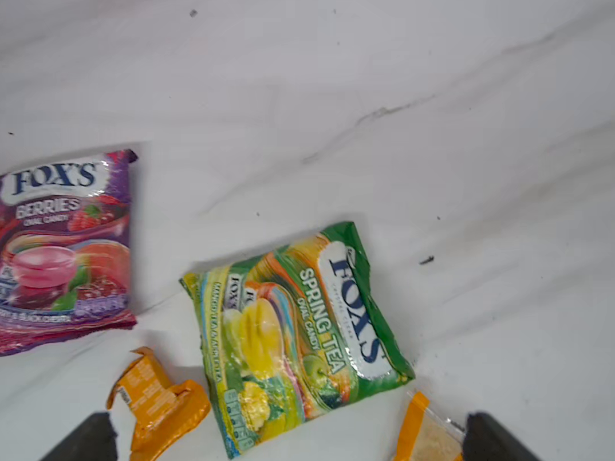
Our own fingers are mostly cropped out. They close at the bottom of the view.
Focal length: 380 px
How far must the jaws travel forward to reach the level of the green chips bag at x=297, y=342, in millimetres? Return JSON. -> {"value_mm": 147}
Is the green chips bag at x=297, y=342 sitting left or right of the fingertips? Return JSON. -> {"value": "right"}
